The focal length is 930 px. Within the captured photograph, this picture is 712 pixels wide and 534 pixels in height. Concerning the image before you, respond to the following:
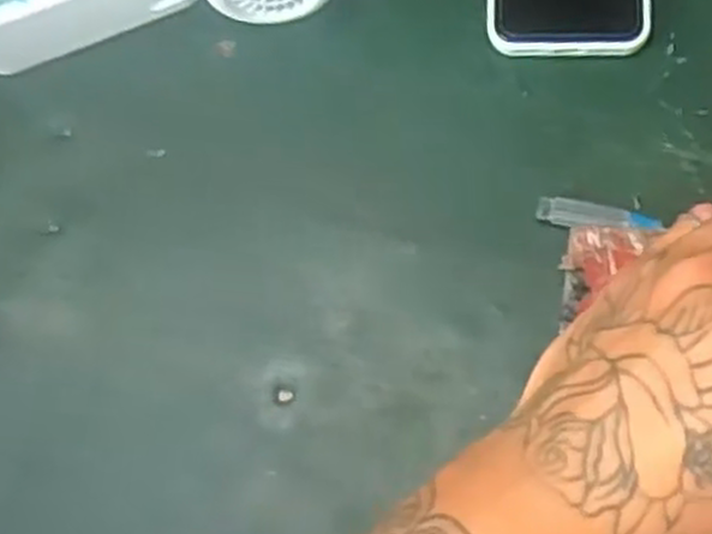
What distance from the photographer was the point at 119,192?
0.427 m

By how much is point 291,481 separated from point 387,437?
4.2cm

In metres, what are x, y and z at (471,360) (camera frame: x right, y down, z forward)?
(0.048, 0.039, 0.387)

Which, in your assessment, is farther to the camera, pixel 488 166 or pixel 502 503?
pixel 488 166

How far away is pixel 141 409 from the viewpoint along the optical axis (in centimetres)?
40.2

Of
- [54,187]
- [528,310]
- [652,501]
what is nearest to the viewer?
[652,501]

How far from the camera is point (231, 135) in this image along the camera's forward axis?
1.395ft

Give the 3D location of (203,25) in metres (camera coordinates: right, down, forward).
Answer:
(-0.070, -0.113, 0.440)

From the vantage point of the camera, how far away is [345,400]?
15.27 inches

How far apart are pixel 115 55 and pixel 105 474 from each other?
0.190 metres

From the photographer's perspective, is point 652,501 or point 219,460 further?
point 219,460

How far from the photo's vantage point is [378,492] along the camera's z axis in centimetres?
38.0

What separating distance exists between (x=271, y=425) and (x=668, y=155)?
0.673 feet

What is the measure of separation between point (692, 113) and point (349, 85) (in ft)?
0.508

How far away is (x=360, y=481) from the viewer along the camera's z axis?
38.1 centimetres

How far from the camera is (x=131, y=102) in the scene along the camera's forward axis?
44.1cm

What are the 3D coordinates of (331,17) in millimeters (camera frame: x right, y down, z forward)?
(-11, -115, 424)

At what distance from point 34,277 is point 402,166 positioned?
0.537 feet

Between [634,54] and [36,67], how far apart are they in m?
0.278

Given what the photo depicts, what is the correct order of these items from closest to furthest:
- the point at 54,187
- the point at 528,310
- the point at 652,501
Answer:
the point at 652,501 → the point at 528,310 → the point at 54,187

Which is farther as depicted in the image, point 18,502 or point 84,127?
point 84,127

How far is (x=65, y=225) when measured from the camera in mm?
424

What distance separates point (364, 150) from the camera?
0.410 meters
